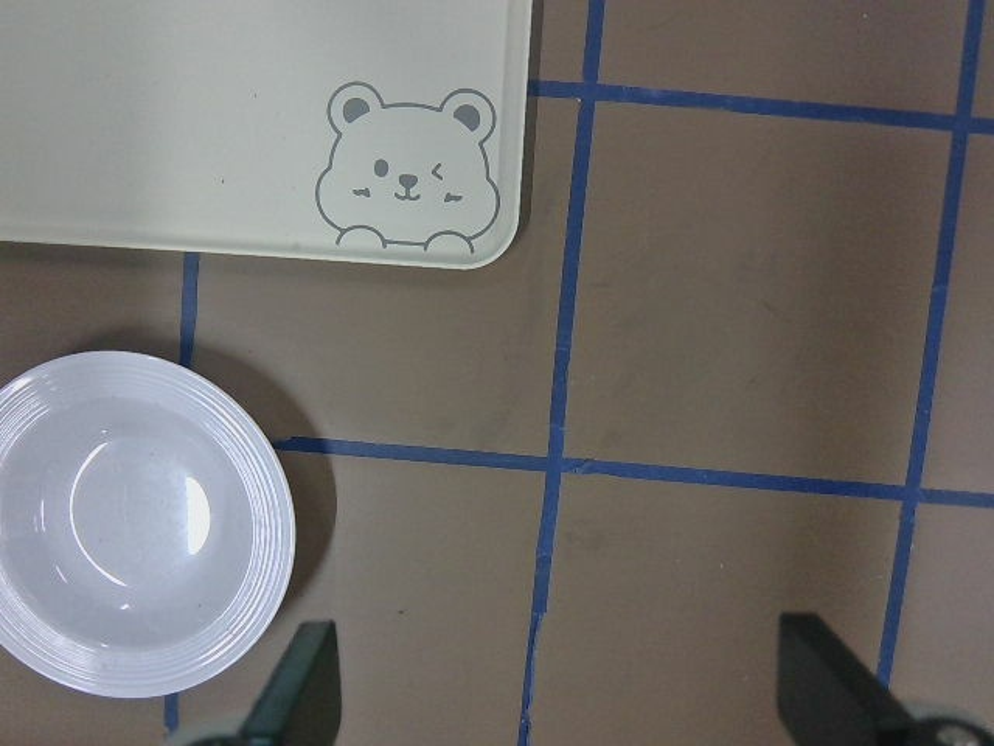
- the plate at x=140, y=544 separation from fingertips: 40.5 cm
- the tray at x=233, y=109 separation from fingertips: 40.5 cm
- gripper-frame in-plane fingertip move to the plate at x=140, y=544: left 25.0 cm, down 9.0 cm
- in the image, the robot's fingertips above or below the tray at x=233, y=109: below
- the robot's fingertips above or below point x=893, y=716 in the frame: above
